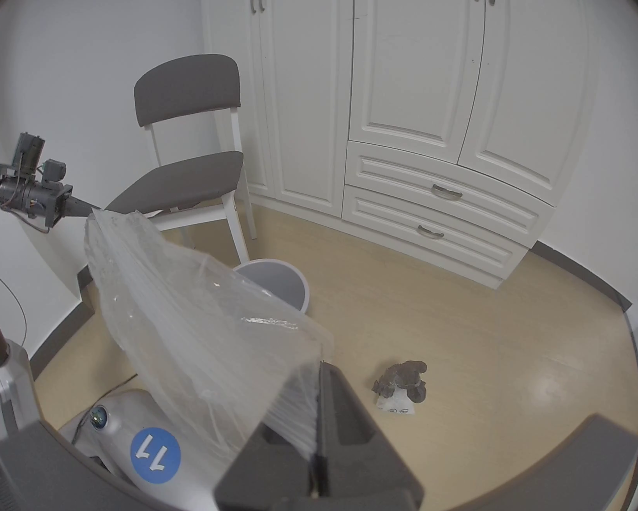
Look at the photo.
- farther target (point column 257, row 227, point column 438, row 321): Point column 257, row 227
- point column 227, row 136 z-depth: 96.4cm
- point column 223, row 222 observed depth: 108.7cm
- depth at point column 243, row 141: 95.0cm
- point column 344, row 217 distance from viewpoint: 94.6cm
- measured depth of point column 299, row 147: 82.7cm
